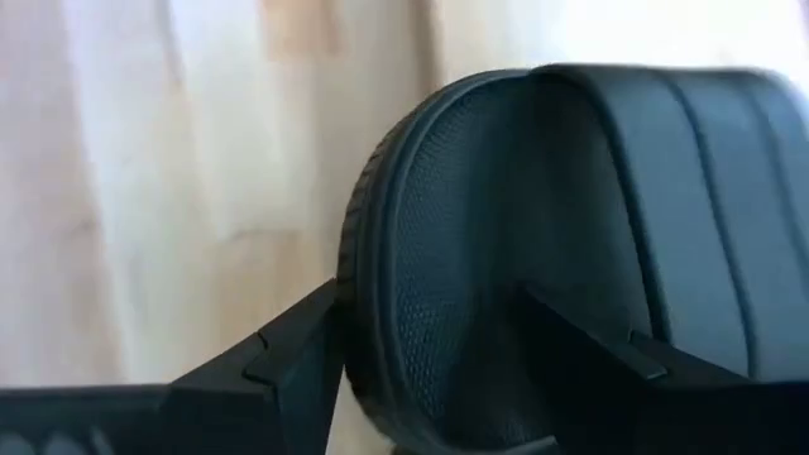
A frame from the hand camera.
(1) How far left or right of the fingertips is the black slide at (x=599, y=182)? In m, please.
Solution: right by 0.040
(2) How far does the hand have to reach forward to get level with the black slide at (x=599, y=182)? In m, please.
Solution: 0.007
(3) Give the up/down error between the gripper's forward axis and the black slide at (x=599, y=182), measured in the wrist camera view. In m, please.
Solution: up by 0.029
